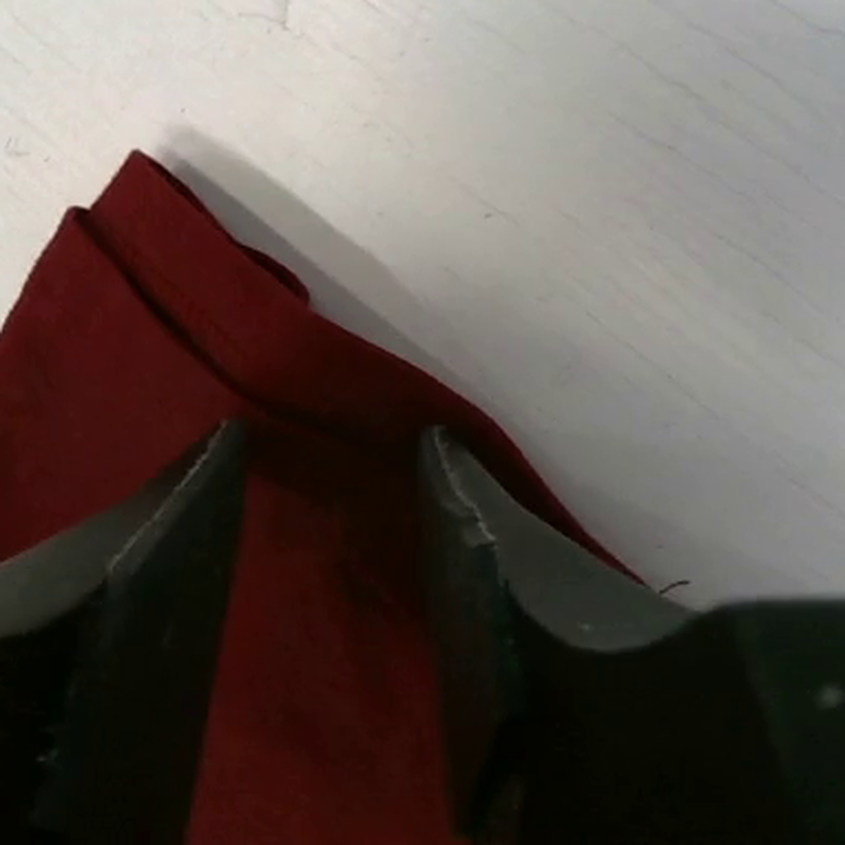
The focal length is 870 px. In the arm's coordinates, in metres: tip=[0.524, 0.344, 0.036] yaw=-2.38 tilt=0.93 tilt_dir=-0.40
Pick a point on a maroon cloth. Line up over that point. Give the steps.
Maroon cloth: pixel (169, 315)
Where the gripper would land: (341, 442)
Offset right in the image ≈ -0.038 m
Offset up in the image ≈ 0.022 m
Image right, in the arm's axes = (cos(yaw), sin(yaw)) = (cos(-2.38), sin(-2.38)) = (-0.724, -0.690)
Image up, in the arm's axes = (-sin(yaw), cos(yaw)) = (0.690, -0.724)
Move = offset right × image right + offset up × image up = -0.038 × (-0.724, -0.690) + 0.022 × (0.690, -0.724) = (0.043, 0.010) m
New position = tip + move = (0.524, 0.344) + (0.043, 0.010) = (0.567, 0.354) m
Distance to move = √(0.043² + 0.010²) = 0.044 m
Lined up already (within 0.02 m)? 0.044 ≥ 0.02, so no
